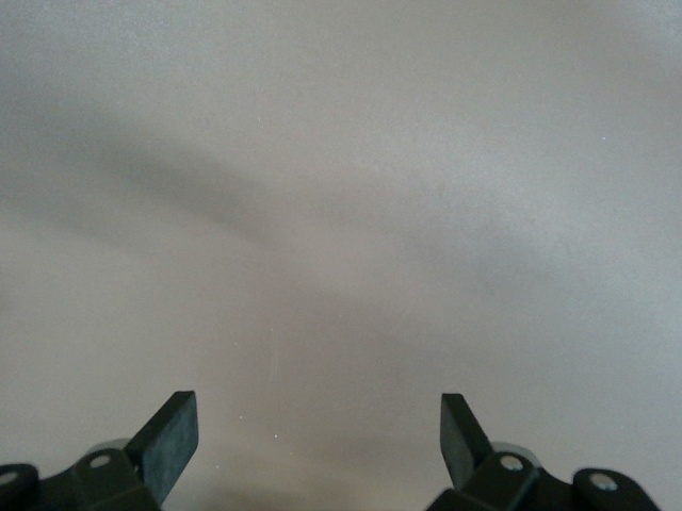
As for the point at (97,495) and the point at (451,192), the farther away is the point at (451,192).
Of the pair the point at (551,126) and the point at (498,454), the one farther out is the point at (551,126).
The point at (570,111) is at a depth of 28.8 cm.
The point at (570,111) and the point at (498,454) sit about 26.4 cm from each other.
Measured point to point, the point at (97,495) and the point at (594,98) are 34.5 cm apart.
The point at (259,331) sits 31.8 cm from the camera.
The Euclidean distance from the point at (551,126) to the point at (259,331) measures 26.1 cm.
